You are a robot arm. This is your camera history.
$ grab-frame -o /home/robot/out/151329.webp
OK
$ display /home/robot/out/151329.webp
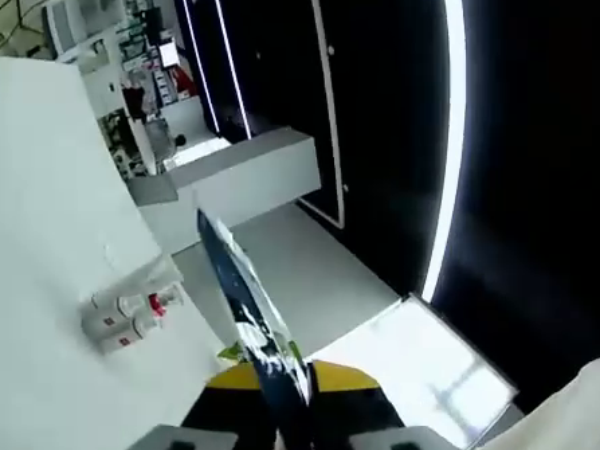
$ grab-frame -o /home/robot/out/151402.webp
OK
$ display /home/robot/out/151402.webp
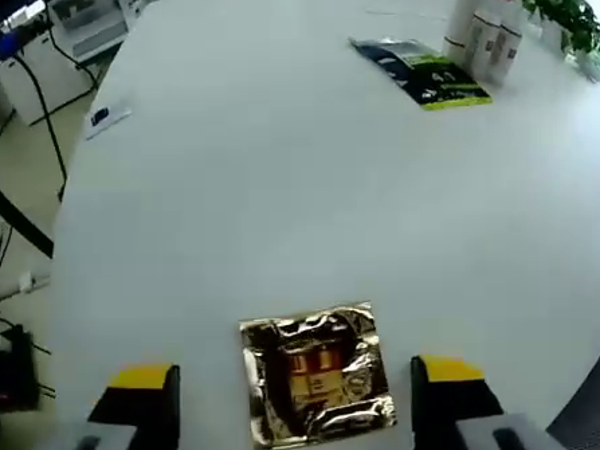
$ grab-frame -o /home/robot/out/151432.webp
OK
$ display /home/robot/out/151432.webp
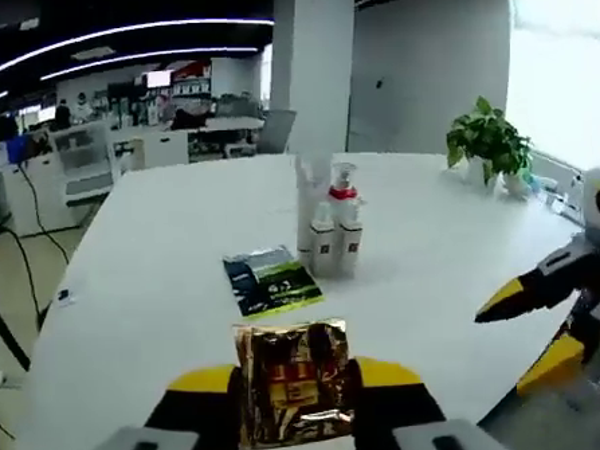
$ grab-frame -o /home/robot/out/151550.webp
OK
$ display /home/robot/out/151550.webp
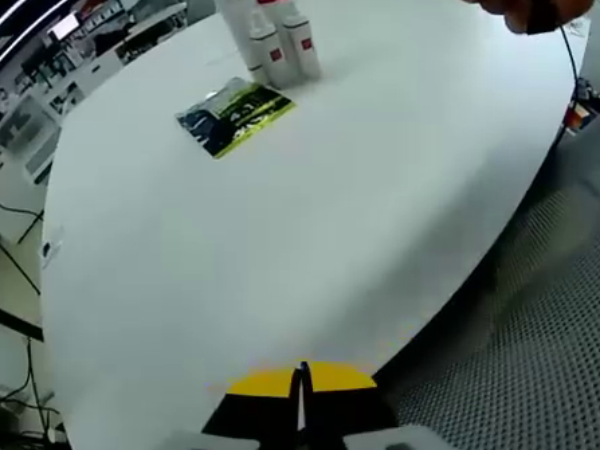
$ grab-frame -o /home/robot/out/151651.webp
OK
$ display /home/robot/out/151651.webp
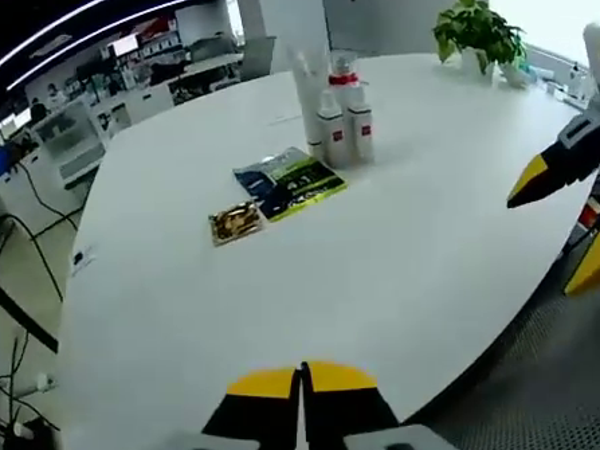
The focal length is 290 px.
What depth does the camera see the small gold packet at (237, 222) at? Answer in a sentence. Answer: The small gold packet at (237, 222) has a depth from the camera of 0.35 metres.
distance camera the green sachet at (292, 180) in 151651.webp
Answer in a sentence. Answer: The green sachet at (292, 180) in 151651.webp has a depth from the camera of 0.39 metres.
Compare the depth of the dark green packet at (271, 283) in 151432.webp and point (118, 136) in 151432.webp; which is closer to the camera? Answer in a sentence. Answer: Between the dark green packet at (271, 283) in 151432.webp and point (118, 136) in 151432.webp, the one that comes first in depth is the dark green packet at (271, 283) in 151432.webp.
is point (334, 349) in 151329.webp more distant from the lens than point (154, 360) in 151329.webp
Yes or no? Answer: yes
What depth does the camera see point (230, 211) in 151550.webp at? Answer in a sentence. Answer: Point (230, 211) in 151550.webp appears at a camera distance of 0.25 metres.
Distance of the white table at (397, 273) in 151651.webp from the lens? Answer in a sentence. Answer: The camera sees the white table at (397, 273) in 151651.webp at a depth of 0.26 metres.
